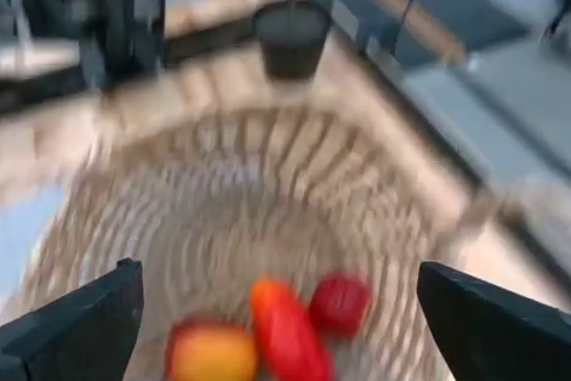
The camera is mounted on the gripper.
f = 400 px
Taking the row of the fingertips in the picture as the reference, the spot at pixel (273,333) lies below it.
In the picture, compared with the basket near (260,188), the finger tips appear lower.
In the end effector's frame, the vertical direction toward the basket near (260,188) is down.
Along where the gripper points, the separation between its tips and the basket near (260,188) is 37.8 centimeters.
